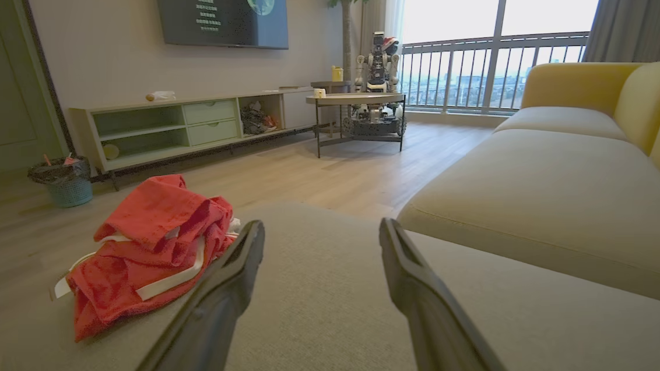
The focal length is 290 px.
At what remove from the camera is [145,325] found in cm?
28.9

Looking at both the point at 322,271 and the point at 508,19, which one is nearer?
the point at 322,271

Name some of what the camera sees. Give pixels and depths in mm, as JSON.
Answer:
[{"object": "TV", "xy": [221, 5], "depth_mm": 2032}, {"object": "table", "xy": [355, 99], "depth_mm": 1966}]

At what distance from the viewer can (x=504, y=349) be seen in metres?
0.256

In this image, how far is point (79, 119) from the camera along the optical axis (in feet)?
4.927

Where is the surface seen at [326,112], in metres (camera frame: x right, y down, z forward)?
(-0.036, -0.731, 2.864)

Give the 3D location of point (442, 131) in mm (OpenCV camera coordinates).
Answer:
(1102, -528, 2876)

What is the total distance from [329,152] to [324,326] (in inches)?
80.41

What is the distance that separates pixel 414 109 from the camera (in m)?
3.511

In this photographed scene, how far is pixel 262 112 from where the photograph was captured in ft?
8.196

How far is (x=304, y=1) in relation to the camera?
265.9cm

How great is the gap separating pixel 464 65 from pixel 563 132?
2068 millimetres

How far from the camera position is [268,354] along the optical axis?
256 millimetres

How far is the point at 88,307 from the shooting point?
0.282m

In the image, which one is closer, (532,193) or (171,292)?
(171,292)

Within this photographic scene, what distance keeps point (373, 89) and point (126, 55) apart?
1897mm

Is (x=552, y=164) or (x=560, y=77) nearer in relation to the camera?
(x=552, y=164)

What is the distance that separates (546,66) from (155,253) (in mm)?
2578
